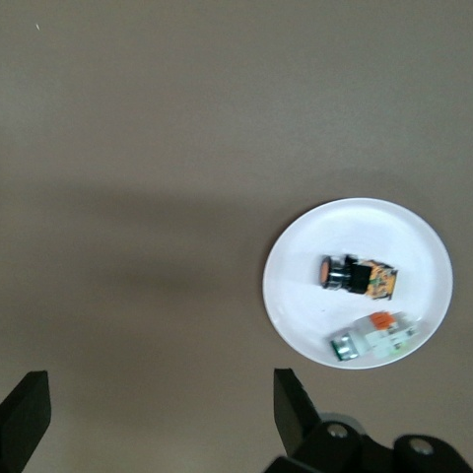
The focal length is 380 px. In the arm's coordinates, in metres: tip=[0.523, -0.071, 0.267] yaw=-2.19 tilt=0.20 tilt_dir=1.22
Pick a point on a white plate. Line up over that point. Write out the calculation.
White plate: pixel (371, 229)
Going straight down, the gripper lands at: (220, 250)
Offset right in the image ~ 0.157 m
Offset up in the image ~ 0.027 m
Image right, in the arm's axes = (cos(yaw), sin(yaw)) = (cos(-2.19), sin(-2.19)) = (-0.580, -0.814)
Image up, in the arm's axes = (-sin(yaw), cos(yaw)) = (0.814, -0.580)
Move = offset right * image right + offset up * image up = 0.157 * (-0.580, -0.814) + 0.027 * (0.814, -0.580) = (-0.069, -0.143) m
Goal = tip + move = (0.523, -0.071) + (-0.069, -0.143) = (0.454, -0.214) m
Distance to move = sqrt((-0.069)**2 + (-0.143)**2) = 0.159 m
Lined up before the move (within 0.02 m)? 0.159 >= 0.02, so no
